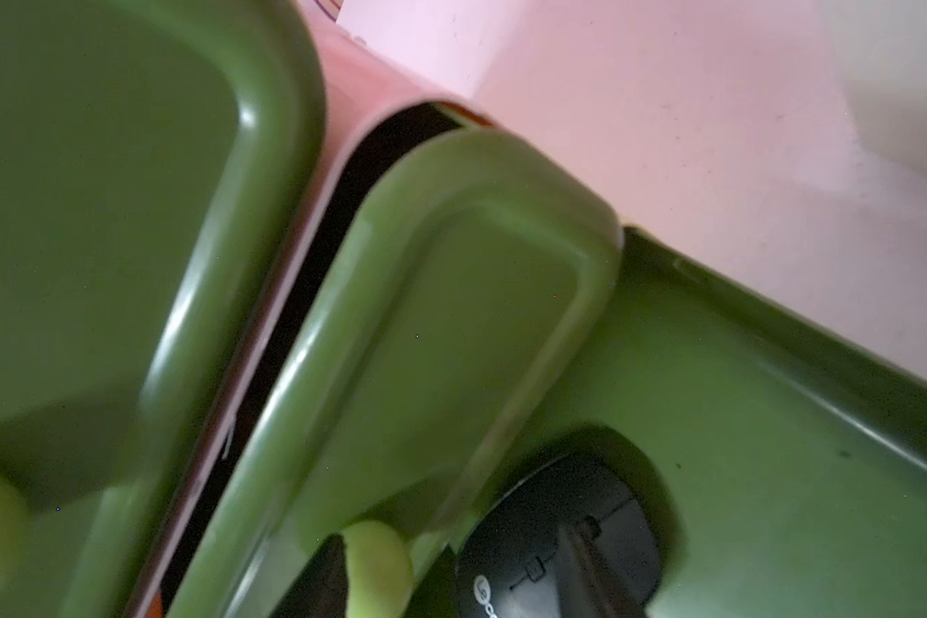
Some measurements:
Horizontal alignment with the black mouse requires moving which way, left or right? right
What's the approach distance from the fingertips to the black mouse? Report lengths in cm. 4.3 centimetres
